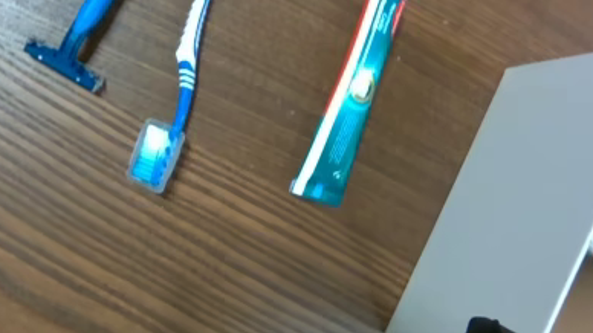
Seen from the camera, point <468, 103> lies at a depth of 32 cm.
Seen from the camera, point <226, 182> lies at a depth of 28 cm.
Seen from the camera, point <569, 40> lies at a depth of 34 cm.
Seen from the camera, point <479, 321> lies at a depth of 10 cm.
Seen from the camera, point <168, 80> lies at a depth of 27 cm.
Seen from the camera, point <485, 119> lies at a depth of 33 cm.
